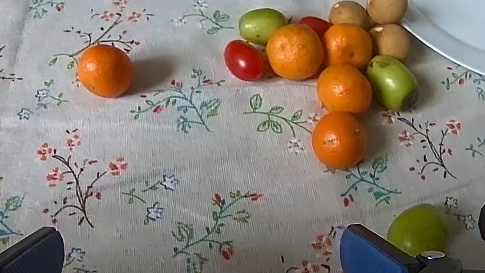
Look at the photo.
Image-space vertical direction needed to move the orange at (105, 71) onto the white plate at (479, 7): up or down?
up

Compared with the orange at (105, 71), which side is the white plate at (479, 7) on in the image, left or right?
right

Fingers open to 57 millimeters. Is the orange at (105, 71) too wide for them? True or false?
false

